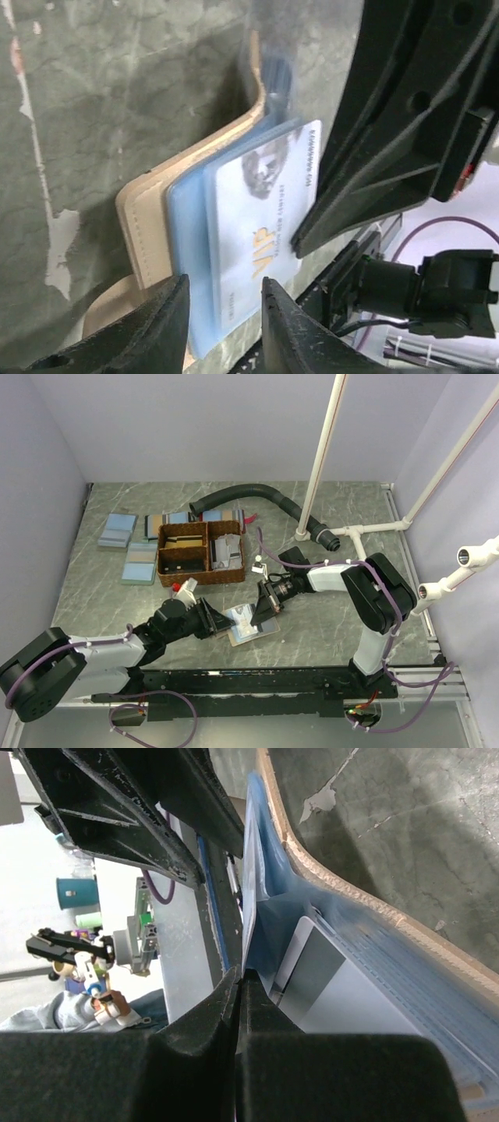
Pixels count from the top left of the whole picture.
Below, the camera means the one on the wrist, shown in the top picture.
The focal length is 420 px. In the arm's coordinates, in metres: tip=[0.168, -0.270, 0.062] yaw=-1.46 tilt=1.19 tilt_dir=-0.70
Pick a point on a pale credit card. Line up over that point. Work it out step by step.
Pale credit card: at (259, 209)
Where the gripper would land: (117, 265)
Error right in the picture ~ 0.020 m
Error up in the picture ~ 0.025 m
Picture right, in the arm's axes = (cos(yaw), sin(yaw)) = (cos(-1.46), sin(-1.46)) = (0.111, -0.994)
Picture up, in the arm's axes = (-sin(yaw), cos(yaw)) = (0.994, 0.111)
Move = error right * picture right + error up * picture up = 0.020 * (0.111, -0.994) + 0.025 * (0.994, 0.111) = (0.027, -0.017) m
New position = tip + move = (0.168, -0.270) + (0.027, -0.017) = (0.195, -0.287) m
Length of the move = sqrt(0.027**2 + (-0.017)**2) = 0.032 m
Lined up already (within 0.02 m)? 0.032 >= 0.02, so no
